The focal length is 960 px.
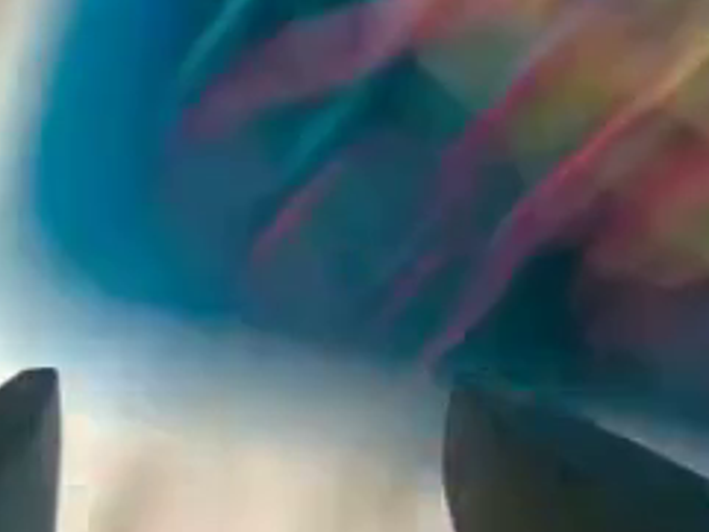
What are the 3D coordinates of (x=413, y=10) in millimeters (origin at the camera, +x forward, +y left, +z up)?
(200, -11, 52)

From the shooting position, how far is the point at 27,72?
19.7 cm

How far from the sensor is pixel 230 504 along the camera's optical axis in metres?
0.194

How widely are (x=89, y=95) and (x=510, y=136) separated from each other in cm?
8.6

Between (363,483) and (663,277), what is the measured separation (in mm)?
70

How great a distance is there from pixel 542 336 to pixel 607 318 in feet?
0.041

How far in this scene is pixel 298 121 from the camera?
0.199 m

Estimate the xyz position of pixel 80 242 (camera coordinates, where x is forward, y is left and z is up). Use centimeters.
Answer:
(19.4, 5.7, 0.5)

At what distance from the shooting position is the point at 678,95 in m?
0.195

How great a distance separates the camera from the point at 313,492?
19.7 cm

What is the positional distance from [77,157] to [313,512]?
8.8 centimetres

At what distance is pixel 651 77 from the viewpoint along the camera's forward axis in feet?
0.642

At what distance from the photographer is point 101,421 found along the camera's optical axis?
7.54 inches

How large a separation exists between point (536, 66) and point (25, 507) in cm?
14.5

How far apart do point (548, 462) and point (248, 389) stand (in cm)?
11.5

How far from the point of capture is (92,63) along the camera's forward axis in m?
0.198

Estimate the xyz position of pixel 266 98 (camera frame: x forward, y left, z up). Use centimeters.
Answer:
(19.9, 1.9, 3.5)

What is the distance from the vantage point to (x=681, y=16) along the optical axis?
7.81 inches
